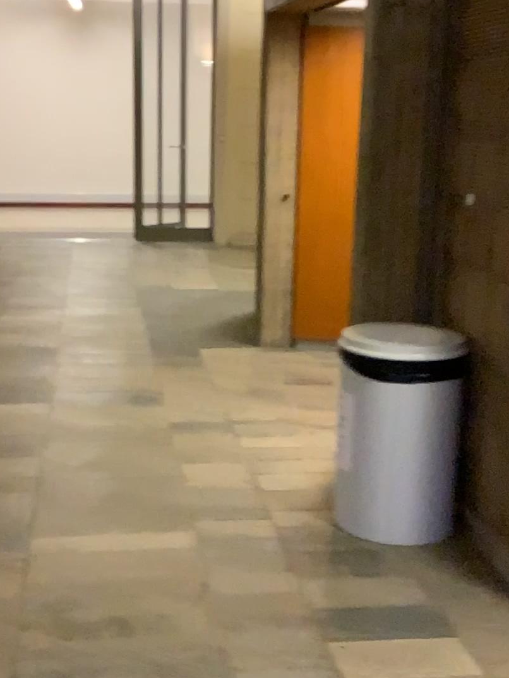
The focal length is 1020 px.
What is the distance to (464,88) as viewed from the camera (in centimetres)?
380

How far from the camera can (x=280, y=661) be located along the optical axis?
288 cm

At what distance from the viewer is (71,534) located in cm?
365

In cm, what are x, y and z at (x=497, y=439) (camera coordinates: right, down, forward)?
(83, 34, 350)

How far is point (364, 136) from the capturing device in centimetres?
393

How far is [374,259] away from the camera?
4017mm

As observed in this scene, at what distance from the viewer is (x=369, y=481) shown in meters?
3.65

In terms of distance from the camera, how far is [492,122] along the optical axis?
354cm

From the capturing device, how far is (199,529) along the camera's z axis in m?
3.74

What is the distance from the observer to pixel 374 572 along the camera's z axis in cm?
346

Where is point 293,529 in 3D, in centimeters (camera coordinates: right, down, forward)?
(14, 70, 377)
